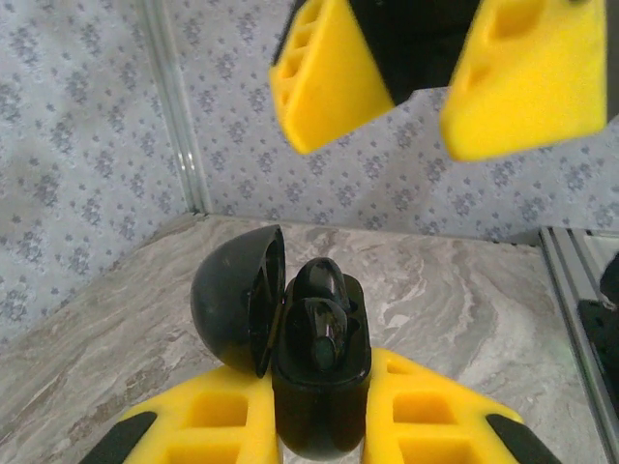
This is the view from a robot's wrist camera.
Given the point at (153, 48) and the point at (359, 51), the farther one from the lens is the point at (153, 48).
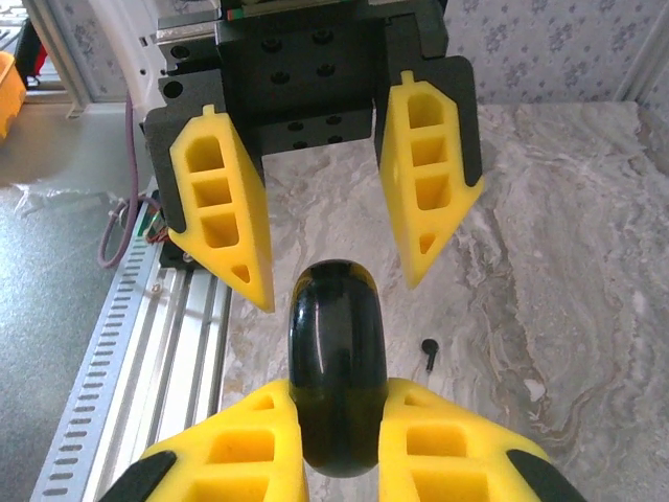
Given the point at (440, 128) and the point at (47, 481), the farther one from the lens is the point at (47, 481).
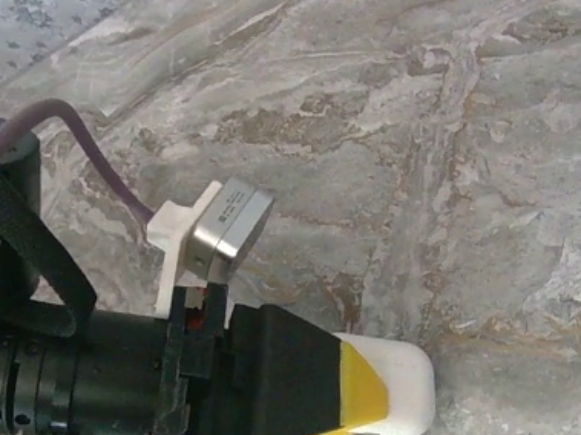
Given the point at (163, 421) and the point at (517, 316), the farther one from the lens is the point at (517, 316).
